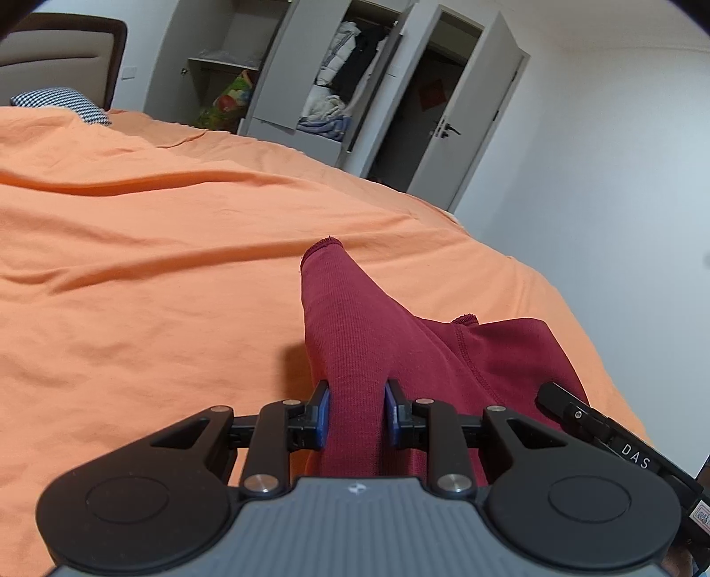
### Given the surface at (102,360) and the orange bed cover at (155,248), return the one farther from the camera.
The orange bed cover at (155,248)

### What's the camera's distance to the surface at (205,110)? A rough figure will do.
2.6 metres

